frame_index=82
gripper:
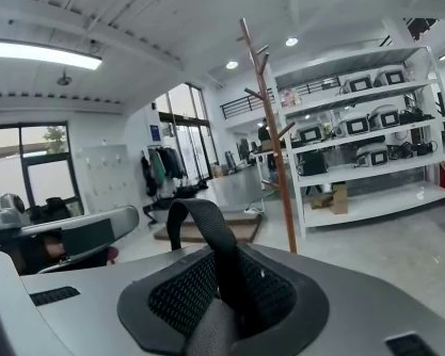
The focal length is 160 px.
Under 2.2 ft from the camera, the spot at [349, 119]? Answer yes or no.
no
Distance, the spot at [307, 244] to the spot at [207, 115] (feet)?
The distance is about 22.7 ft.
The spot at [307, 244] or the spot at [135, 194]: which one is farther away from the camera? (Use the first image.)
That would be the spot at [135, 194].
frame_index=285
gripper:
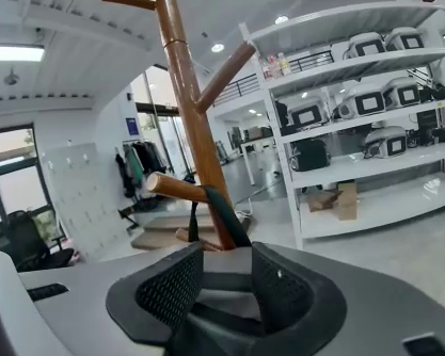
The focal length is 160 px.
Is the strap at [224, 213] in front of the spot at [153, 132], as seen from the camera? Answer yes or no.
yes
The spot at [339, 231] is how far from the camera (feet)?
Close to 3.7 ft.
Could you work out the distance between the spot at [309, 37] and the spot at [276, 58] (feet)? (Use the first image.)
Looks like 5.9 ft.
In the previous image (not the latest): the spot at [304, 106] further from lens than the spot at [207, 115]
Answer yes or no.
no
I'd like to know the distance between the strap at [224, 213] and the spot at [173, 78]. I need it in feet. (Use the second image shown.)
It comes to 0.6 ft.
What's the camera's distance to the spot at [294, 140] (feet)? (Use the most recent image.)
The camera is 3.5 ft from the spot at [294, 140].
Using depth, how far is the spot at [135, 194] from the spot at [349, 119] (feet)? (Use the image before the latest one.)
Roughly 11.6 ft in a straight line.
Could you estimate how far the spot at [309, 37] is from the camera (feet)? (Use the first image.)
Depth: 13.7 ft.
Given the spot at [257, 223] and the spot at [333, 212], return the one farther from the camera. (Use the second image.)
That's the spot at [257, 223].
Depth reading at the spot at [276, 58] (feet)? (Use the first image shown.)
Depth: 18.8 ft.
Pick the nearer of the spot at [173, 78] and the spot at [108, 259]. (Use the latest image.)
The spot at [173, 78].
